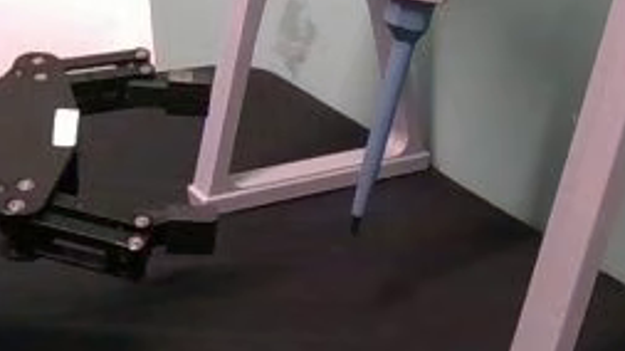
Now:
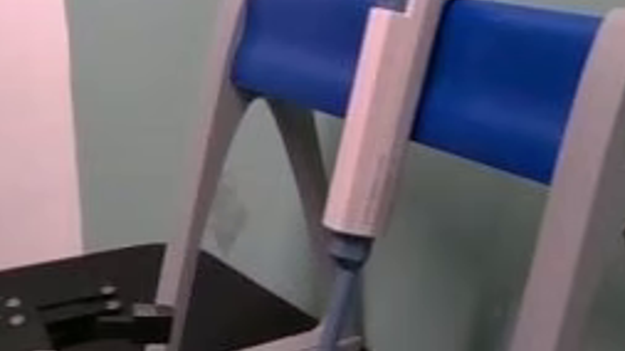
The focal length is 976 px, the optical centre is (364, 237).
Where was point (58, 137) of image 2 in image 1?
out of view
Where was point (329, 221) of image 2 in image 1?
out of view
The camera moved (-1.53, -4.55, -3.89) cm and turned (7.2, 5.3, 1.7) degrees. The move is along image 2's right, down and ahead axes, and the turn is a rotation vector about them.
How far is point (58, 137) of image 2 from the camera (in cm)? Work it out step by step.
Same point in image 1: out of view, so can't triangulate
Estimated depth ≈ 110.2 cm
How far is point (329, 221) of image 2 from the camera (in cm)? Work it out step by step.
Same point in image 1: out of view, so can't triangulate
Estimated depth ≈ 44.7 cm
